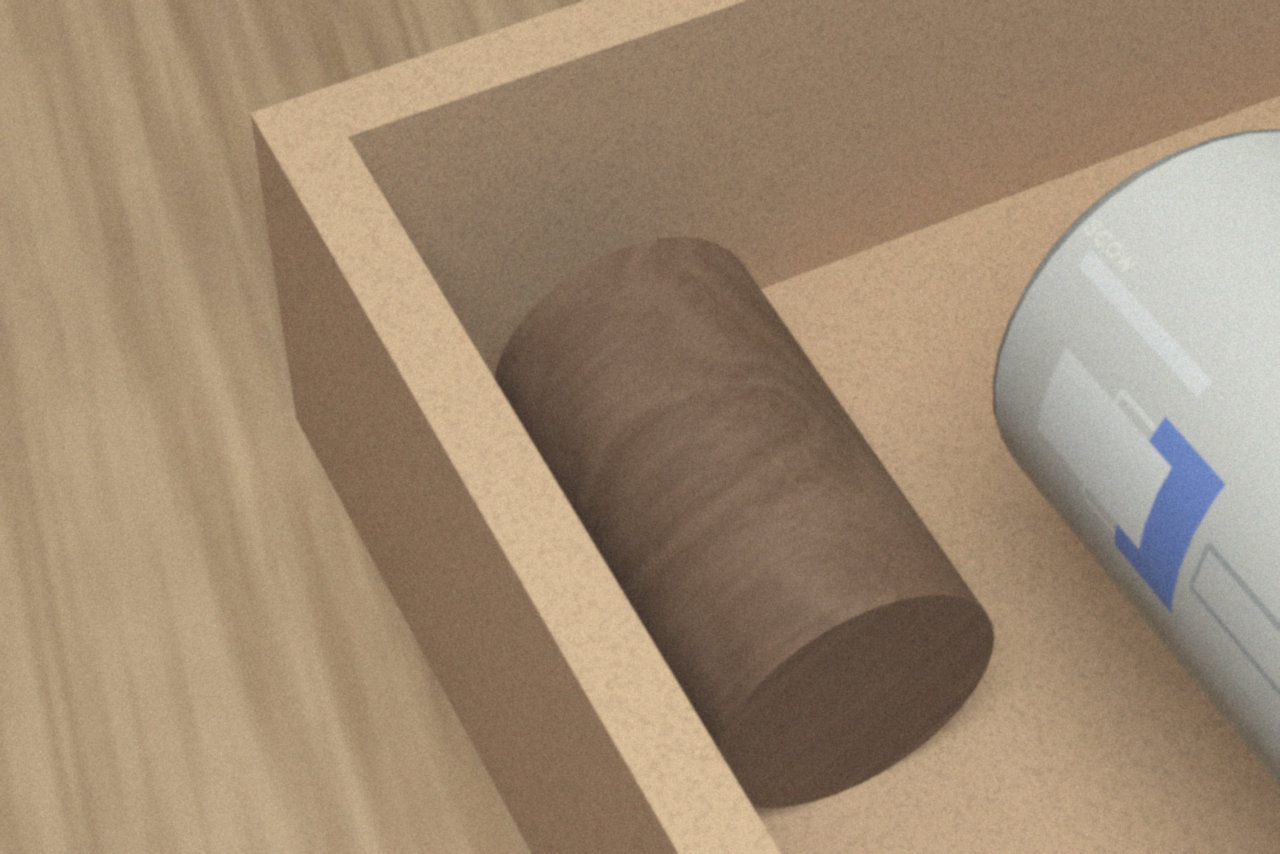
Check which of the point at 1156,153 and the point at 903,547 is farther from the camera. -> the point at 1156,153
The point at 864,415 or the cylinder located at 745,519, which one's closer? -> the cylinder located at 745,519
Which is further off, the point at 90,308 or the point at 857,689? -> the point at 90,308
How far away from the viewer does the point at 687,761 sit? A rough figure will do. -> 379 mm
